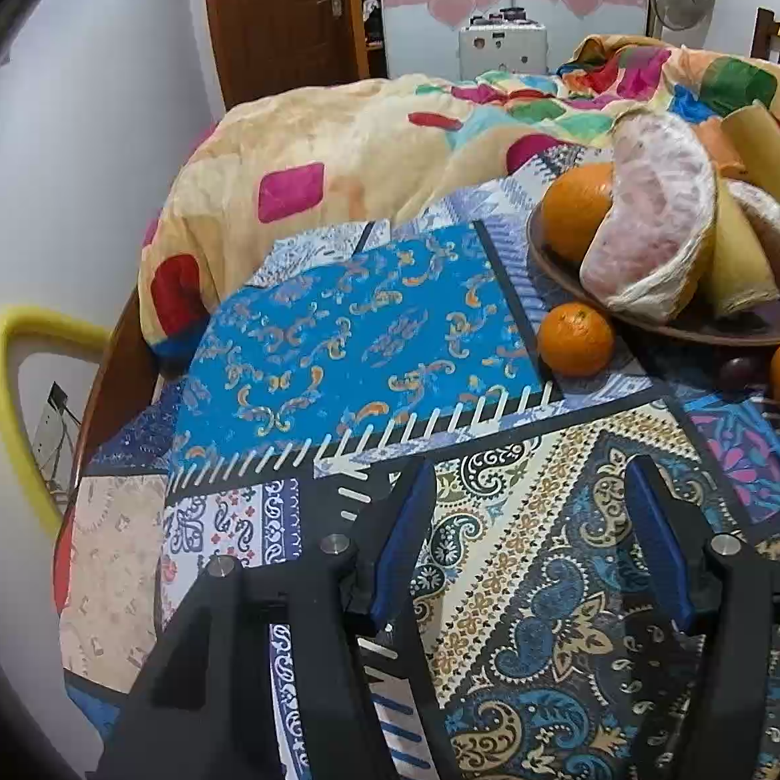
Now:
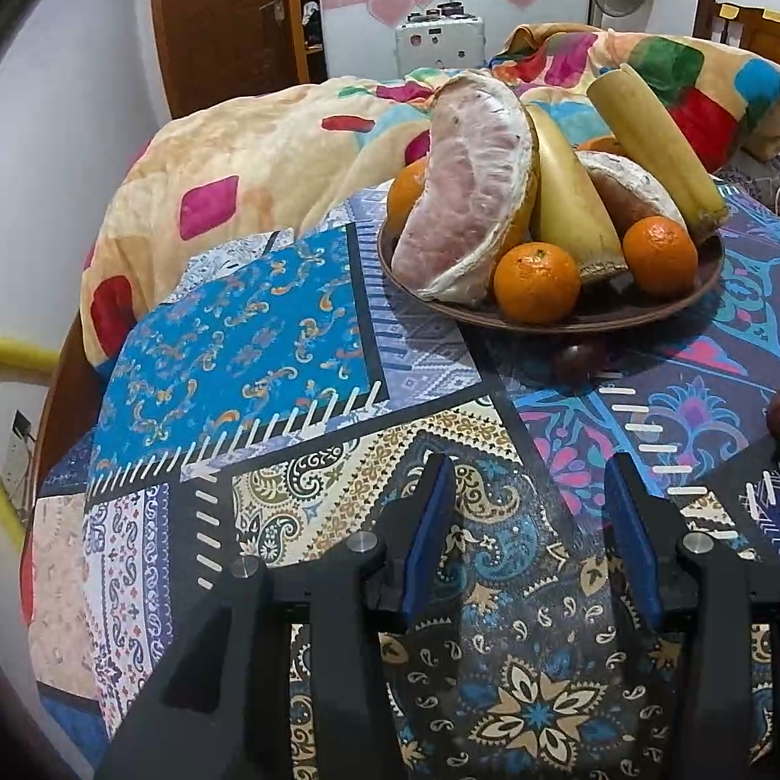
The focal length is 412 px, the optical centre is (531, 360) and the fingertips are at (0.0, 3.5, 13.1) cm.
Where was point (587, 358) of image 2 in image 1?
[747, 370]
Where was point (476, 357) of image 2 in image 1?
[643, 363]
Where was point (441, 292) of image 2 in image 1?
[633, 301]
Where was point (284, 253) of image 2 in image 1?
[410, 244]
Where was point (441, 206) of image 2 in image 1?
[634, 220]
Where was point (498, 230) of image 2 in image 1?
[690, 246]
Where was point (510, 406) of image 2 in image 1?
[682, 409]
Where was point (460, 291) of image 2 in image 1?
[653, 302]
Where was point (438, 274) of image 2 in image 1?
[631, 283]
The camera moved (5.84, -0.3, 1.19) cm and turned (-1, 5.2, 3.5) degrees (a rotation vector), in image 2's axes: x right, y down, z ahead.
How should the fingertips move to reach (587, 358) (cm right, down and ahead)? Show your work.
Match in image 1: (747, 370)
Lens distortion: too large to triangulate
Depth by eye ~ 16.0 cm
Right of the camera = (x - centre x) * depth / focal length = (587 - 531) * 16.0 / 412 = 2.2 cm
Down from the camera = (y - centre y) * depth / focal length = (358 - 360) * 16.0 / 412 = -0.1 cm
Offset = (right, down, depth) - fingertips = (2.2, -0.1, 16.0) - (0.0, 3.5, 13.1) = (2.2, -3.6, 2.9) cm
Would the fingertips close on that exact spot? no
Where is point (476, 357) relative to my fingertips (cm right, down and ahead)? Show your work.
Match in image 1: (643, 363)
Lens distortion: small
Corrected for the turn = (643, 363) rotated by (1, -5.2, -3.5) degrees = (604, 350)
Disparity in x = 604 - 476 = 128 px
Pixels from centre = 604 - 531 = 73 px
Depth = (focal length * move right - pixels from centre * move ahead) / disparity = (412 * 5.84 - 73 * 1.19) / 128 = (2406.08 - 86.87) / 128 = 2319.21 / 128 = 18.1 cm
Right of the camera = (x - centre x) * depth / focal length = (476 - 531) * 18.1 / 412 = -2.4 cm
Down from the camera = (y - centre y) * depth / focal length = (357 - 360) * 18.1 / 412 = -0.1 cm
Offset = (right, down, depth) - fingertips = (-2.4, -0.1, 18.1) - (0.0, 3.5, 13.1) = (-2.4, -3.6, 5.0) cm
Would the fingertips close on that exact spot? no
